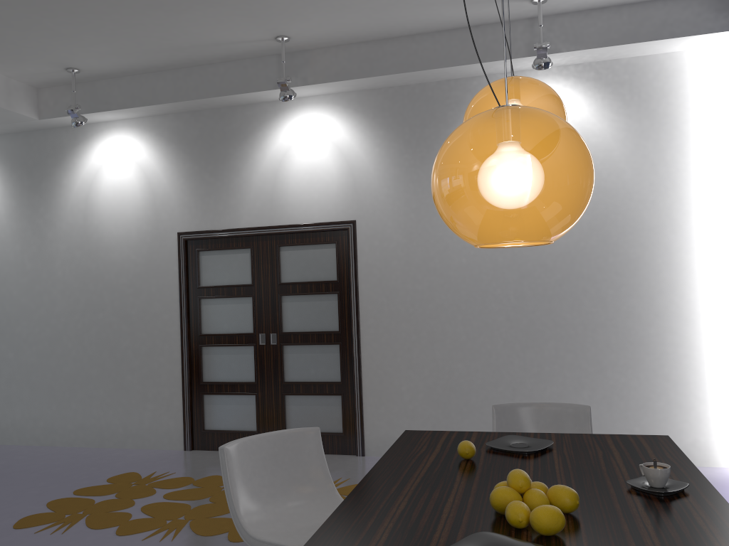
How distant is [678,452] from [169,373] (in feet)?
15.5

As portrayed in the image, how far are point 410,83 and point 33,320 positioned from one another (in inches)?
174

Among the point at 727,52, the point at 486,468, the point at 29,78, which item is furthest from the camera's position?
the point at 29,78

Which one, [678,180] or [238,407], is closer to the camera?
[678,180]

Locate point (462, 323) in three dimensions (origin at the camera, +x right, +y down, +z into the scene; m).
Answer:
(0.82, 0.43, 5.29)

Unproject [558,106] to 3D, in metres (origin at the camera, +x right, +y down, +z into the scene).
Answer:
(0.64, -0.55, 2.10)

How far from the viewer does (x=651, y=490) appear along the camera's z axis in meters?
1.91

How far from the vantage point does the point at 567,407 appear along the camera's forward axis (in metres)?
3.31

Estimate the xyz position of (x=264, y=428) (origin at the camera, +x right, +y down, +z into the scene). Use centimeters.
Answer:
(-91, 142, 575)

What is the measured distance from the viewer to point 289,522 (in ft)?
8.76

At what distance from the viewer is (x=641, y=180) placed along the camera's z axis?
4945 millimetres

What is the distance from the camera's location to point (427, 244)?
537 centimetres

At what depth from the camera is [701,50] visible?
4.85m

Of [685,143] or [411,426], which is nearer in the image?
[685,143]

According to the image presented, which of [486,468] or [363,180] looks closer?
[486,468]

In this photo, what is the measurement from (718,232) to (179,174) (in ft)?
15.3

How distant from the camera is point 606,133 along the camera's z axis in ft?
16.5

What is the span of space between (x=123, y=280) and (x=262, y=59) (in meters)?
2.51

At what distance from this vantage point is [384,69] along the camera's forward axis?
5.19m

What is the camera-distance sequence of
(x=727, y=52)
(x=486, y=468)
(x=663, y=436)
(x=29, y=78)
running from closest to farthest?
(x=486, y=468) → (x=663, y=436) → (x=727, y=52) → (x=29, y=78)

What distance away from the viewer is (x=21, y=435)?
21.1 feet

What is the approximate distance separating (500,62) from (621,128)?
3.59ft

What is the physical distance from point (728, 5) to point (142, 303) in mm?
5470
